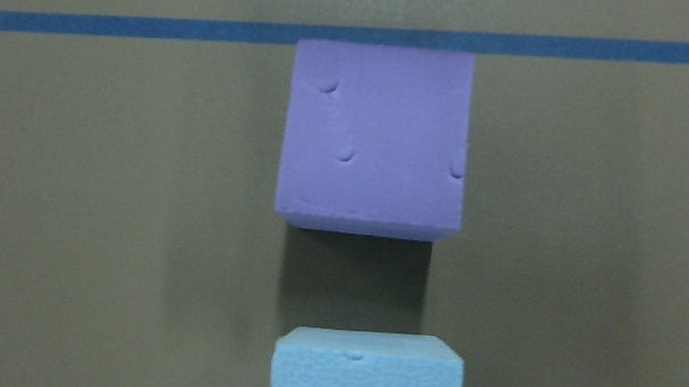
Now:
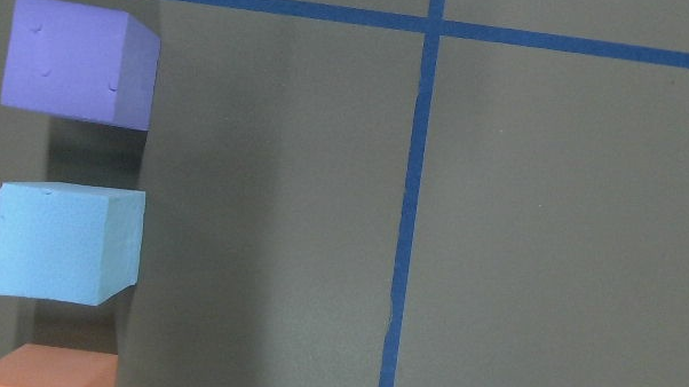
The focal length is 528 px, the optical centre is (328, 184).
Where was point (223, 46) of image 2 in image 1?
[531, 111]
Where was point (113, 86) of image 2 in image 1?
[458, 170]
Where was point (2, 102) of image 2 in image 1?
[278, 207]
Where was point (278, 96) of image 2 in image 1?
[622, 178]
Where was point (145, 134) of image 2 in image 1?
[430, 248]
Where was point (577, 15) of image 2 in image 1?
out of view
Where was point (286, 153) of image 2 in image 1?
[648, 265]
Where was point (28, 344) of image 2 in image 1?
out of view
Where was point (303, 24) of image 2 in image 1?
[644, 72]
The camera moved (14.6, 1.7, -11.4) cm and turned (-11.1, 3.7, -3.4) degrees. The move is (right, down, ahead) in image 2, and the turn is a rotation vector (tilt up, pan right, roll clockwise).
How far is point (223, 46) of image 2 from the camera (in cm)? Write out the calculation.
In image 1: (531, 111)
Lens distortion: small
Corrected for the turn = (531, 111) rotated by (11.1, -3.7, 3.4) degrees = (508, 17)
Disparity in x = 508 - 223 = 285 px
Pixels from centre = 508 - 328 = 180 px
Depth = (focal length · move right - pixels from centre · move ahead) / disparity = (528 · 14.6 - 180 · (-11.4)) / 285 = (7708.8 - (-2052)) / 285 = 9760.8 / 285 = 34.2 cm
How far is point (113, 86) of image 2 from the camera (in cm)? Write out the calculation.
In image 1: (458, 170)
Lens distortion: small
Corrected for the turn = (458, 170) rotated by (11.1, -3.7, 3.4) degrees = (428, 74)
Disparity in x = 428 - 113 = 315 px
Pixels from centre = 428 - 328 = 100 px
Depth = (focal length · move right - pixels from centre · move ahead) / disparity = (528 · 14.6 - 100 · (-11.4)) / 315 = (7708.8 - (-1140)) / 315 = 8848.8 / 315 = 28.1 cm
